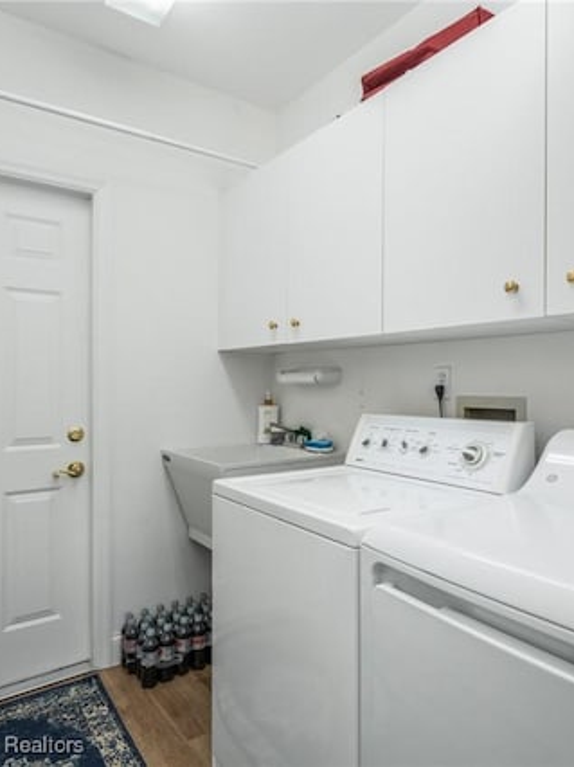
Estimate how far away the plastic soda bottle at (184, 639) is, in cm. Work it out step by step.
Opposite edges: (182, 614), (182, 672)
Physical size: about 25.7 cm
Size in the image = 672 - 614 = 58 px
Focal length: about 520 px
Distance from the camera = focal length * physical size / size in the image = 520 * 25.7 / 58 = 230.4 cm
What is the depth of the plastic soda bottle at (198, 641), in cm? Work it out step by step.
Opposite edges: (200, 605), (199, 669)
Physical size: about 28.5 cm
Size in the image = sqrt((200 - 199)^2 + (669 - 605)^2) = 64 px
Distance from the camera = focal length * physical size / size in the image = 520 * 28.5 / 64 = 231.6 cm
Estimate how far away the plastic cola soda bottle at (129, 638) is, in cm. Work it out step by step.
Opposite edges: (132, 612), (128, 672)
Physical size: about 26.8 cm
Size in the image = sqrt((132 - 128)^2 + (672 - 612)^2) = 60 px
Distance from the camera = focal length * physical size / size in the image = 520 * 26.8 / 60 = 232.3 cm
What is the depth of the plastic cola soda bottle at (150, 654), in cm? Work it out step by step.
Opposite edges: (149, 627), (149, 687)
Physical size: about 25.3 cm
Size in the image = 687 - 627 = 60 px
Distance from the camera = focal length * physical size / size in the image = 520 * 25.3 / 60 = 219.3 cm
